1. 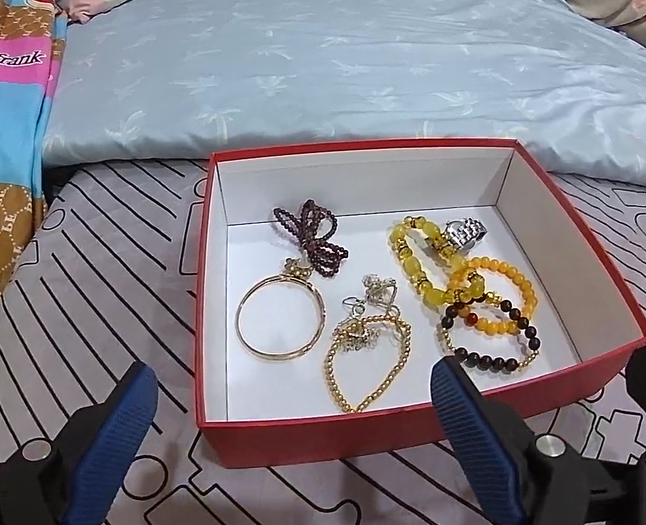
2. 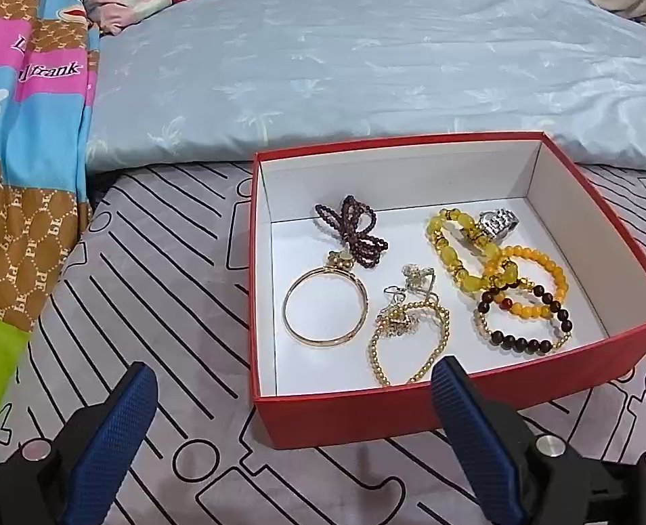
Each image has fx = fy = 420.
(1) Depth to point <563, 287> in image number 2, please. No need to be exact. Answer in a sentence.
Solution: Seen from the camera, point <563, 287> in image number 2 lies at a depth of 10 inches.
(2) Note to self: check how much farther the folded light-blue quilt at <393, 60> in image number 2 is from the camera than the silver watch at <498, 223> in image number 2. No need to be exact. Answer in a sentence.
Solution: Depth-wise, the folded light-blue quilt at <393, 60> in image number 2 exceeds the silver watch at <498, 223> in image number 2 by 6 inches.
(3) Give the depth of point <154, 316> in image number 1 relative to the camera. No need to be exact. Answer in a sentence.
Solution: The distance from the camera to point <154, 316> in image number 1 is 10 inches.
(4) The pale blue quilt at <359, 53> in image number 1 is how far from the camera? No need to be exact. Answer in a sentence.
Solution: The estimated depth of the pale blue quilt at <359, 53> in image number 1 from the camera is 18 inches.
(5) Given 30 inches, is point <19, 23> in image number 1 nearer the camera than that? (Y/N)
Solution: Y
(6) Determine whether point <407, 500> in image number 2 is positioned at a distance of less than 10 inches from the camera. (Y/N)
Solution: Y
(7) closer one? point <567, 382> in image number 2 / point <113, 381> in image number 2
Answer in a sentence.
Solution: Between point <113, 381> in image number 2 and point <567, 382> in image number 2, the nearer to the camera turns out to be point <567, 382> in image number 2.
